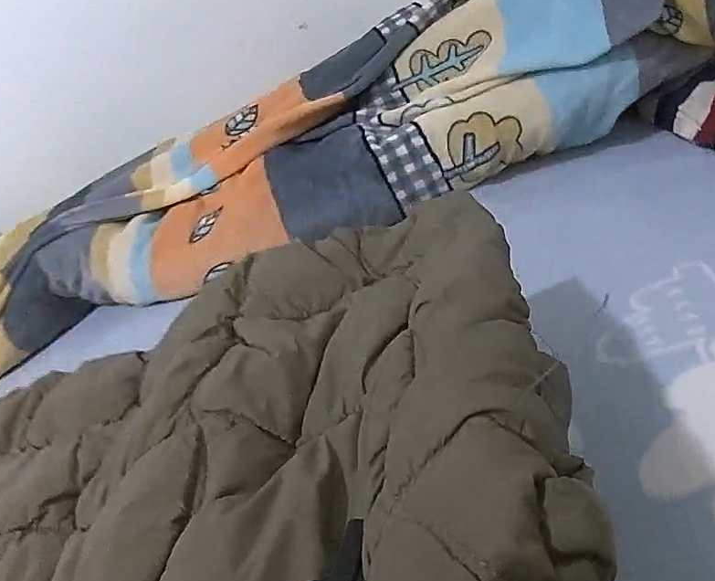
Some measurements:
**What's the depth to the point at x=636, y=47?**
51.7 cm

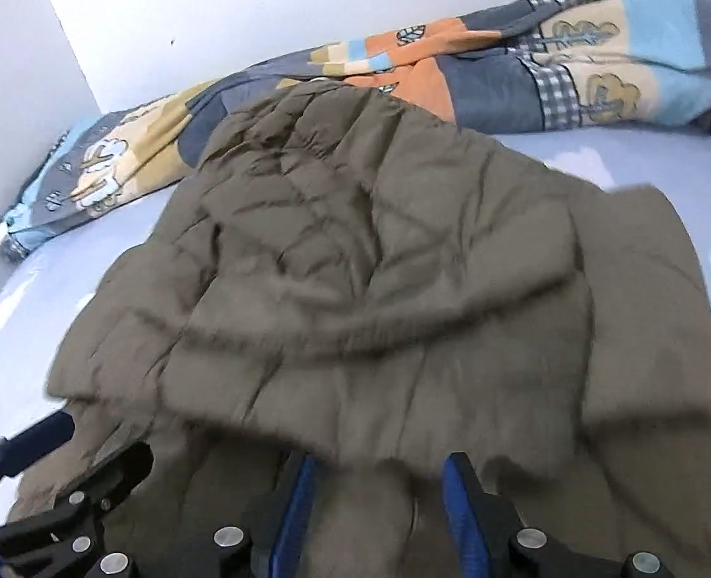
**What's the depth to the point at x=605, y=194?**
24.2 cm

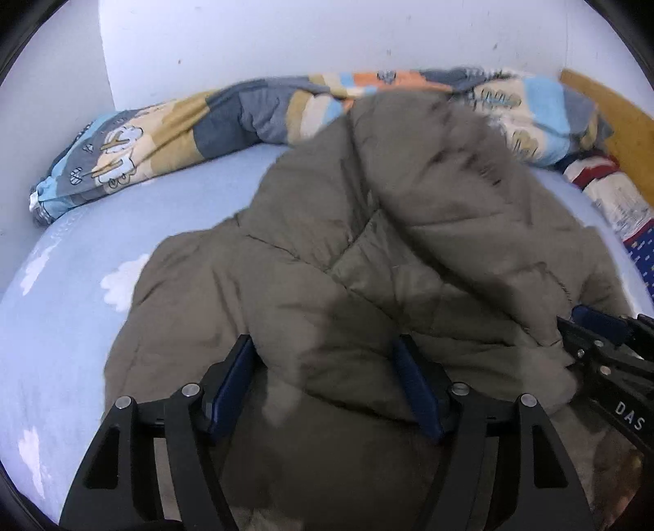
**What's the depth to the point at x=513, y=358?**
8.2 cm

